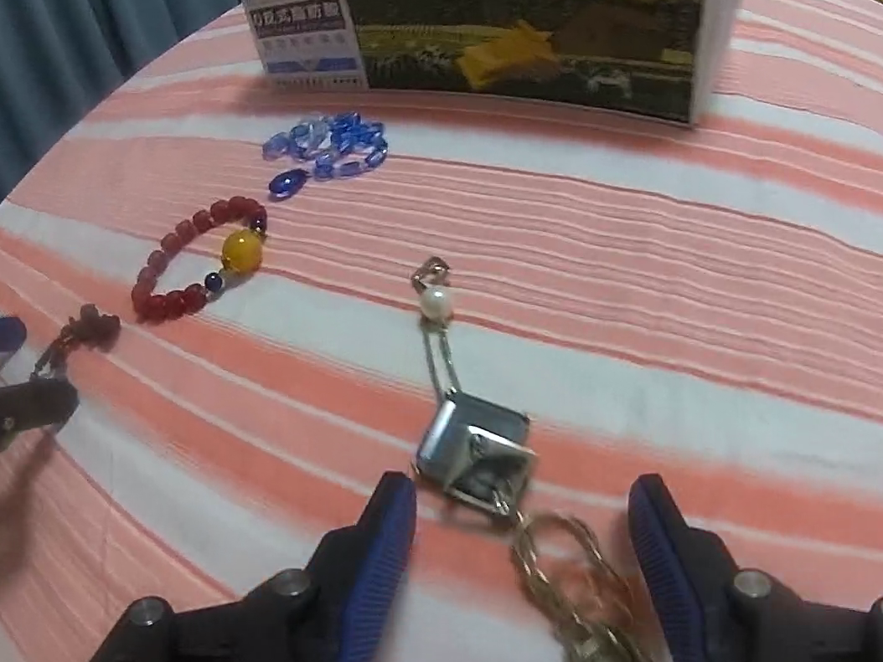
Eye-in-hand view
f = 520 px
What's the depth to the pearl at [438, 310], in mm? The pearl at [438, 310] sits about 168 mm away.
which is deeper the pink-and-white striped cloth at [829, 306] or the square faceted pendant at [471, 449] Farther: the pink-and-white striped cloth
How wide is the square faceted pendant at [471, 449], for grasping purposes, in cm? Just about 3.0 cm.
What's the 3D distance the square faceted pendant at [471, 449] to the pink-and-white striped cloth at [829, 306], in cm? About 13.5 cm apart.
